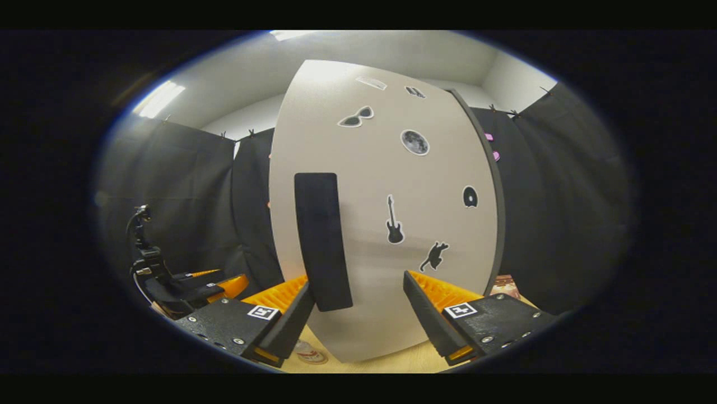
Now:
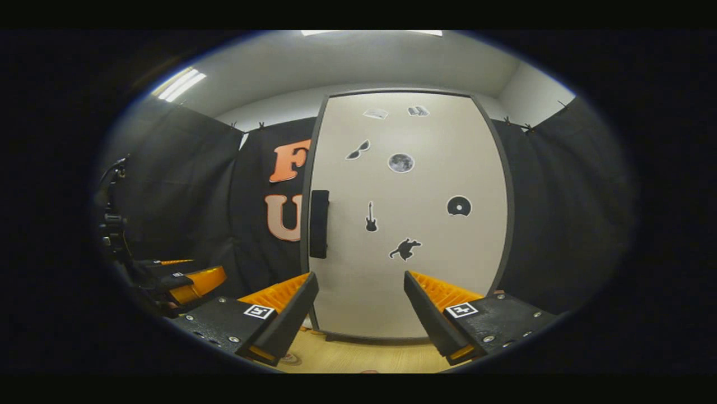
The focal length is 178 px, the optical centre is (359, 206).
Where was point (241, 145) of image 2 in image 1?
[235, 154]
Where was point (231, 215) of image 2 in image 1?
[234, 228]
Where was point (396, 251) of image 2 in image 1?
[427, 261]
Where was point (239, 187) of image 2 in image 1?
[238, 198]
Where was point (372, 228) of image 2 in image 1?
[396, 235]
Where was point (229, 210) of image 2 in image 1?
[231, 223]
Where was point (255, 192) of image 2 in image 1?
[256, 199]
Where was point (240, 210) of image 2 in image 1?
[242, 221]
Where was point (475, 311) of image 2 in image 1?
on the gripper
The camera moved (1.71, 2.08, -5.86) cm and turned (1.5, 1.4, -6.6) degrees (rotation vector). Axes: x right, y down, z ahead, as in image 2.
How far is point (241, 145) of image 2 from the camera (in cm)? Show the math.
Same point in image 1: (235, 154)
Lens distortion: too large to triangulate
Depth ≈ 104.5 cm
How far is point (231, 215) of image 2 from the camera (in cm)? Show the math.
Same point in image 1: (234, 228)
Lens distortion: too large to triangulate
Depth ≈ 97.6 cm
